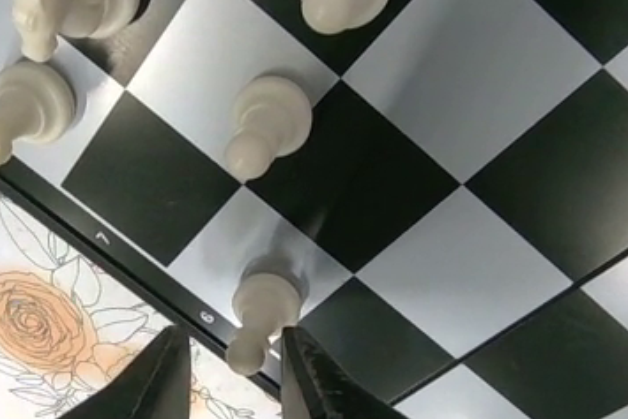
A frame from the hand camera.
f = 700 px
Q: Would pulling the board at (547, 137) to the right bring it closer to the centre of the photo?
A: no
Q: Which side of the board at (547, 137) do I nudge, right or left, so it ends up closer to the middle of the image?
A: right
